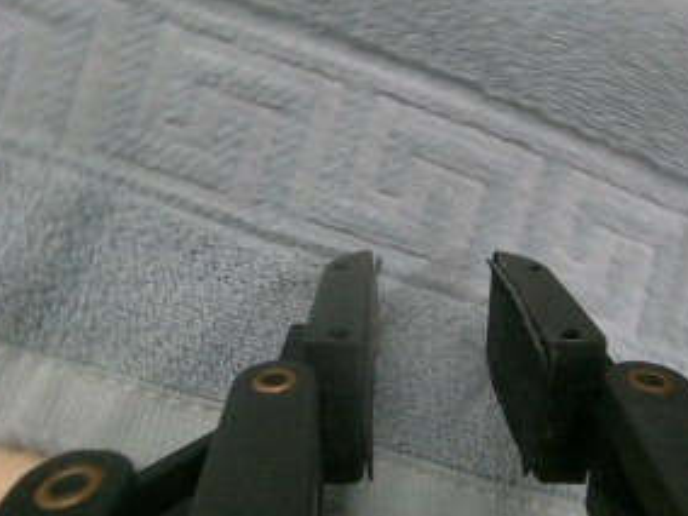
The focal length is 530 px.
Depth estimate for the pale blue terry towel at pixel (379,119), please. ~15.2 centimeters
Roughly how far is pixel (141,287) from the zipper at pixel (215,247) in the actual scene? can't see any zipper
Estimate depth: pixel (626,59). ~16.7 centimeters
